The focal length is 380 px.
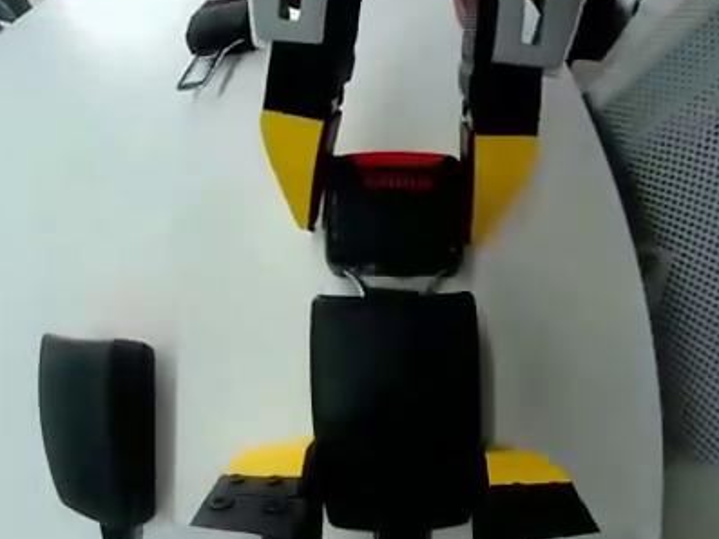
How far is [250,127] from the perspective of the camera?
17.3 centimetres

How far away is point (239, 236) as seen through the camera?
154 millimetres

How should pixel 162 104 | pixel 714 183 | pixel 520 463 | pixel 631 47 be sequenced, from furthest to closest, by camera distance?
pixel 162 104
pixel 631 47
pixel 714 183
pixel 520 463

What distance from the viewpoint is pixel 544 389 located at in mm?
124

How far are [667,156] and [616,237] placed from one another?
5.5 cm

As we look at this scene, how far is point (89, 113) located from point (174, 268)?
153 millimetres

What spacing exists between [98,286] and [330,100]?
0.447 ft

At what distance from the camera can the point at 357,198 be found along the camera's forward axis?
0.128m

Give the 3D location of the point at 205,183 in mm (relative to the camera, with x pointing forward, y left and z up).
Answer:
(164, 72, 39)

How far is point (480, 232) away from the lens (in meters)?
0.130

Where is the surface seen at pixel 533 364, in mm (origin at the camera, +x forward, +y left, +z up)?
(128, -63, -36)

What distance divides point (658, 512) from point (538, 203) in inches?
5.91

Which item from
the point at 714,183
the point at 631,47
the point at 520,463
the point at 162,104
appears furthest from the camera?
the point at 162,104

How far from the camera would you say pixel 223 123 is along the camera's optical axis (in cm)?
17.6

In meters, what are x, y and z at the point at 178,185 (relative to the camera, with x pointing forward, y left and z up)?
(0.166, 0.087, 0.039)

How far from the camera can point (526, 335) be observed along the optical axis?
131 millimetres

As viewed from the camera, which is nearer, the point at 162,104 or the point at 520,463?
the point at 520,463

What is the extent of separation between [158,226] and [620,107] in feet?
0.794

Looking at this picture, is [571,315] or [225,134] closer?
[571,315]

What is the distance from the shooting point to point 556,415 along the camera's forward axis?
4.74 inches

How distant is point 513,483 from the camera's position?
0.248 feet

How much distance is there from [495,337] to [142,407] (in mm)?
135

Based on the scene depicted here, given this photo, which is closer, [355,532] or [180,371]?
[355,532]
